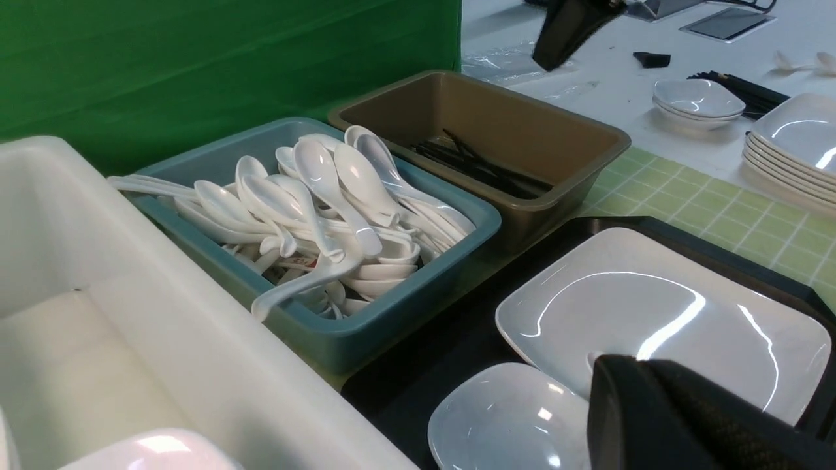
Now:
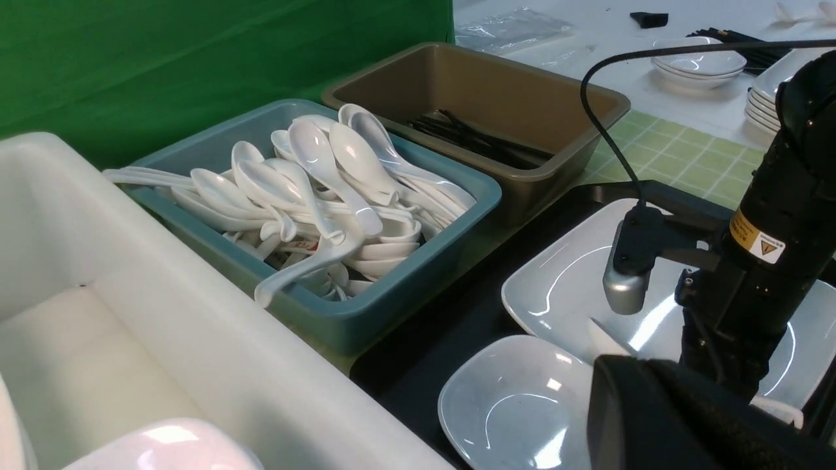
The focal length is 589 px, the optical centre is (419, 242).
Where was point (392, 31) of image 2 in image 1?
[400, 56]
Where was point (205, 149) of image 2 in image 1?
[210, 162]
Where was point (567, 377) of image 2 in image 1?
[559, 407]
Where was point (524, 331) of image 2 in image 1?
[517, 357]
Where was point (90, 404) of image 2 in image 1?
[78, 410]
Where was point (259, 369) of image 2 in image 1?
[253, 382]
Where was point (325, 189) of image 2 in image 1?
[327, 207]
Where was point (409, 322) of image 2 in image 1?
[403, 344]
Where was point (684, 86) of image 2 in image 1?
[684, 126]
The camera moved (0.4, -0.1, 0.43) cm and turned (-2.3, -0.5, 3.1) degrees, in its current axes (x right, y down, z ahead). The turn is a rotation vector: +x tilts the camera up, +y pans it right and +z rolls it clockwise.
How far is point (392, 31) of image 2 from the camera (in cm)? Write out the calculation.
Match in image 1: (400, 56)
Lens distortion: small
Without the rotation = (400, 56) rotated by (2.3, 0.5, -3.1) degrees = (394, 31)
Parallax in x = 394 - 392 = 2 px, too small to triangulate
Depth by eye ≈ 80.0 cm
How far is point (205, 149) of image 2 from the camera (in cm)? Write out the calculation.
Match in image 1: (210, 162)
Lens distortion: small
Without the rotation = (210, 162) rotated by (2.3, 0.5, -3.1) degrees = (210, 149)
Parallax in x = 210 - 205 = 5 px, too small to triangulate
Depth by eye ≈ 62.4 cm
